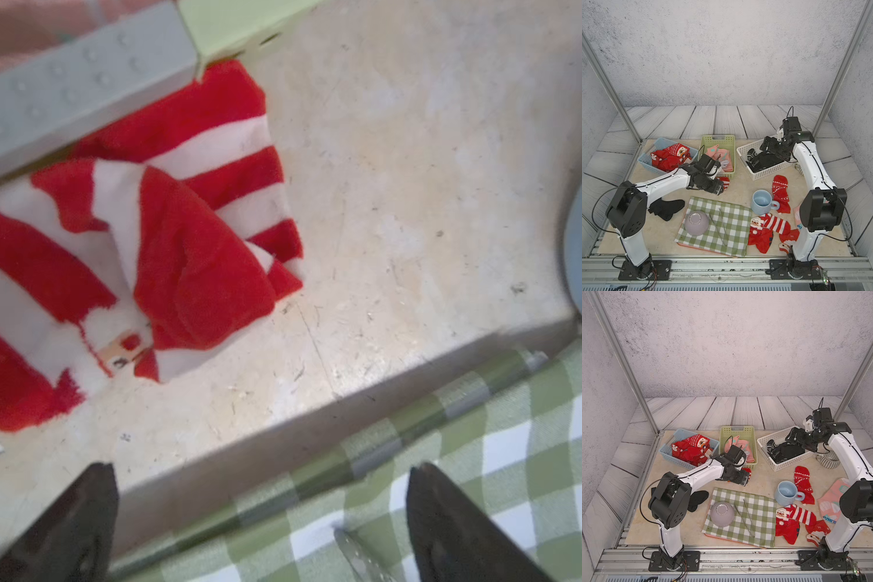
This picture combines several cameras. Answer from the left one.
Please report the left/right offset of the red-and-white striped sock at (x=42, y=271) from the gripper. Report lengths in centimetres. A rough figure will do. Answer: left: 7 cm
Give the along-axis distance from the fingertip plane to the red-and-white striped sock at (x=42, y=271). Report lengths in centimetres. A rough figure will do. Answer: approx. 5 cm
